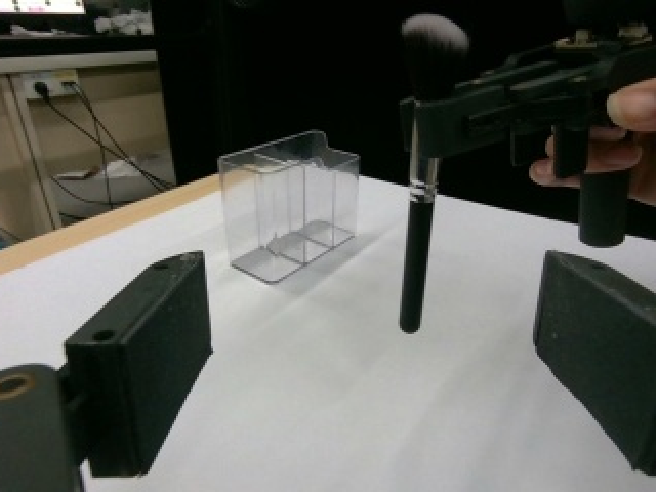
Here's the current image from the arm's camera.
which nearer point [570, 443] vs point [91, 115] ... point [570, 443]
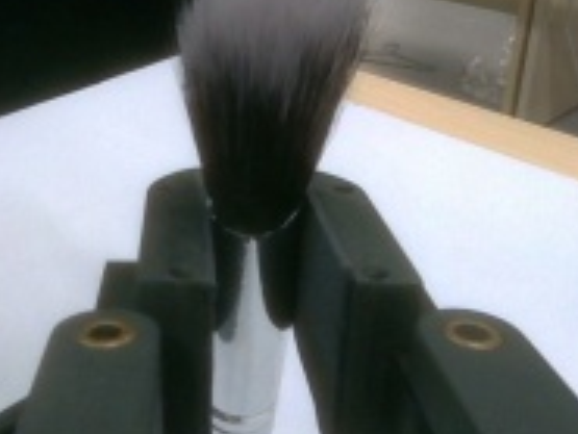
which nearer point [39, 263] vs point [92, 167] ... point [39, 263]
